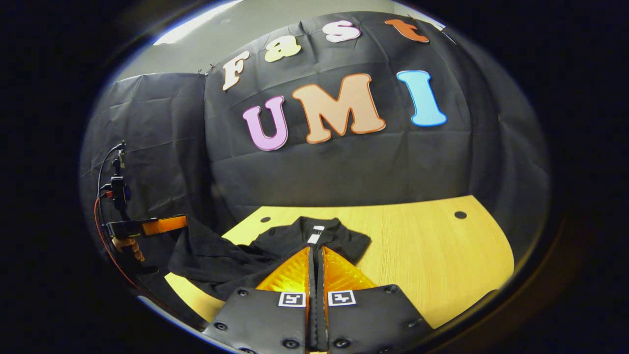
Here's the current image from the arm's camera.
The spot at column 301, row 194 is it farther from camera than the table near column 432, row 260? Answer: yep
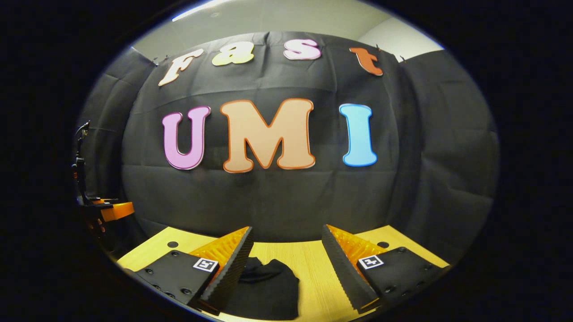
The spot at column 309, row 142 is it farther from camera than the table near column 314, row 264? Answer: yep
